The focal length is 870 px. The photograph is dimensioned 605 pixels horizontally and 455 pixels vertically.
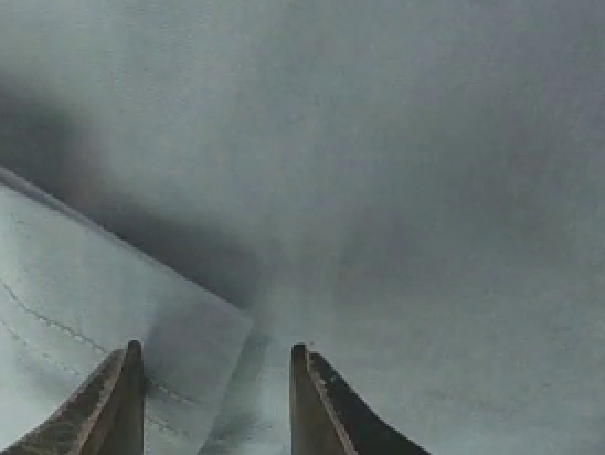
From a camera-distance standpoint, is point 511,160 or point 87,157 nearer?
point 511,160

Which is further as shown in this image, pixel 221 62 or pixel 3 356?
pixel 3 356

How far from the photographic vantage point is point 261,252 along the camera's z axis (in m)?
0.157

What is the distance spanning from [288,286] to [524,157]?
0.048 m

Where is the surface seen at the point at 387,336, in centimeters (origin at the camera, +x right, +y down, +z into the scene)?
(1.5, 2.0, 15.8)

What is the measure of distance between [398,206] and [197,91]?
4.0 cm

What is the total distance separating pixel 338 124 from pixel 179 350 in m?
0.052

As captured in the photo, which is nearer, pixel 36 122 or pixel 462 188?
pixel 462 188

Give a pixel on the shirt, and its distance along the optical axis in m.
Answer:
[517, 160], 0.139 m

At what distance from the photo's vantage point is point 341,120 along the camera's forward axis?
146mm

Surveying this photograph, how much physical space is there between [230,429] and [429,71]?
7.9 cm

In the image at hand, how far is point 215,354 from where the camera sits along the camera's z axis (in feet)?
0.527

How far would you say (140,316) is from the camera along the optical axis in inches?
6.35

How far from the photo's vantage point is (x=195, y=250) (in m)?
0.161

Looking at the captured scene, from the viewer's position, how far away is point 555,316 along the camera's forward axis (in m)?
0.149

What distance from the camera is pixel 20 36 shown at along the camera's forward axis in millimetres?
158

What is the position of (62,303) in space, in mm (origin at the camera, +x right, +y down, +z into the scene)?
(-46, 15, 163)

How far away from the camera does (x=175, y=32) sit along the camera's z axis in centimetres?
14.9
